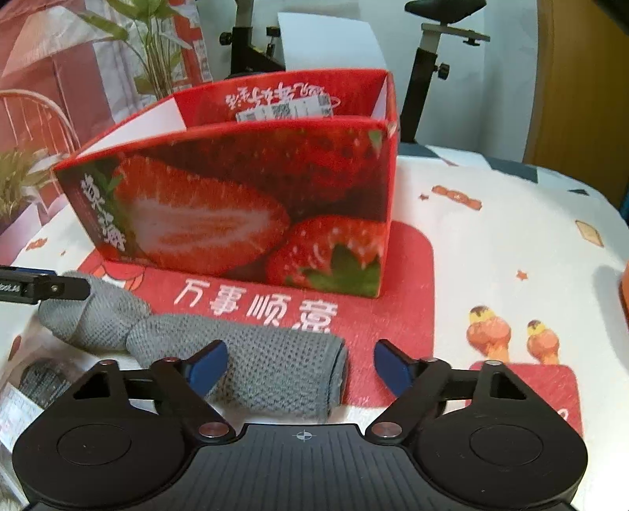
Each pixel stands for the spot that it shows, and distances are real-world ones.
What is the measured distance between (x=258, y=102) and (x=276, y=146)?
251 mm

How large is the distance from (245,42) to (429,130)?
779 millimetres

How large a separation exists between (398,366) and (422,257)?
0.16 m

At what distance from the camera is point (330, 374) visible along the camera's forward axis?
147 mm

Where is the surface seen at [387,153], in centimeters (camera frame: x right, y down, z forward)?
(4.3, -6.0, 13.2)

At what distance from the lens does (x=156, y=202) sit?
7.85 inches

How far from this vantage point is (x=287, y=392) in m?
0.14

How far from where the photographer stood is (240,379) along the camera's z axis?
15.1 cm

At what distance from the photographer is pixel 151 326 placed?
18.5cm

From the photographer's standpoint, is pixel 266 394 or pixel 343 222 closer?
pixel 266 394

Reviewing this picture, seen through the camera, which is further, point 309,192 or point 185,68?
point 185,68

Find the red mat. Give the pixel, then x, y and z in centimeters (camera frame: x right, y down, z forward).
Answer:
(409, 275), at (8.8, -0.1, 22.6)

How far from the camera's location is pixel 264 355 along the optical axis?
0.16 m

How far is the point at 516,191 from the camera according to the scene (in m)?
0.30

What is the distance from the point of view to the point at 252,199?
175 mm

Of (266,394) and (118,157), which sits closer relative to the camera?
(266,394)

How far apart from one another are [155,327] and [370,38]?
106.6 cm

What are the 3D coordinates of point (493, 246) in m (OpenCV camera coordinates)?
(0.183, -0.028, 0.234)
